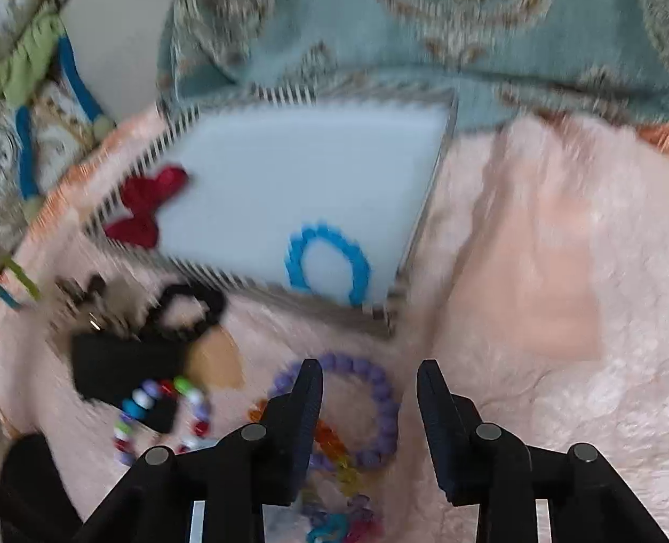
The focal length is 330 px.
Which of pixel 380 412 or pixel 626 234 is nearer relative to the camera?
pixel 380 412

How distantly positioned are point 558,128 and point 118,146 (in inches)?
25.25

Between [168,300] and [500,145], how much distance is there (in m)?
0.286

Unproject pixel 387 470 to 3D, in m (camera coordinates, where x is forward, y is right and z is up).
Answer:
(0.125, 0.022, -0.088)

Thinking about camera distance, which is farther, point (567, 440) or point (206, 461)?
point (567, 440)

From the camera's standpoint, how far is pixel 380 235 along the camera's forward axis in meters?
0.213

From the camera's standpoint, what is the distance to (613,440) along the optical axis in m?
0.102

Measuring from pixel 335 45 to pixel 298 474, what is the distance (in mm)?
416

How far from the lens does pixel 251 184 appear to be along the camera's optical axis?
0.927 feet

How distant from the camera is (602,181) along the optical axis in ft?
0.608

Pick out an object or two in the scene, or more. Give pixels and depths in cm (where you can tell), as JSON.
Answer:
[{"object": "black card", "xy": [116, 367], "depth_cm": 16.3}, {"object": "purple bead bracelet", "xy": [388, 404]}, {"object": "multicoloured bead bracelet", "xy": [148, 399]}, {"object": "black scrunchie", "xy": [191, 303], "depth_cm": 22.2}]

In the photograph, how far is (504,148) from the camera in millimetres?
222

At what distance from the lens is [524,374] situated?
0.137m

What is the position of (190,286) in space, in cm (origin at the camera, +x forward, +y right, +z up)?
(21.9, -10.3, -1.0)

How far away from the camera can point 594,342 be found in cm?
13.4

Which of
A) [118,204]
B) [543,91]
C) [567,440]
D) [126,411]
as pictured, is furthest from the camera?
[118,204]

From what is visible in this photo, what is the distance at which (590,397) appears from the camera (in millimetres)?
119
